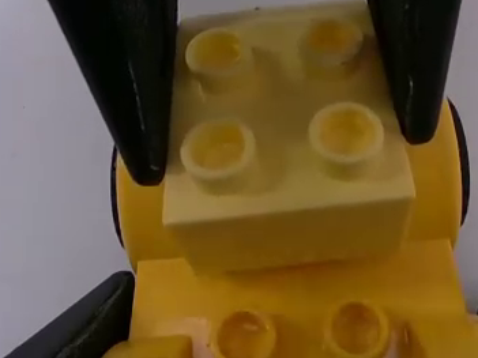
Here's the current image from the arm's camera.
How far is the yellow block at (347,343) laterally from where the fingertips are in cm?

0.5 cm to the right.

How far is the yellow block at (347,343) from me, looking through this camera?
1) 1.7 cm
2) 4.7 cm
3) 2.8 cm
4) 7.8 cm

4

